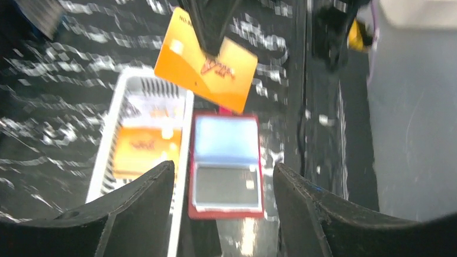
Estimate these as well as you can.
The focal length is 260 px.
Question: Would the test x < width / 2 evaluate to true for the white slotted basket near (139, 82)?
Answer: Yes.

Question: Scanning this image left to right, as in English, would you reach the white slotted basket near (139, 82) after or before the centre?
Answer: Before.

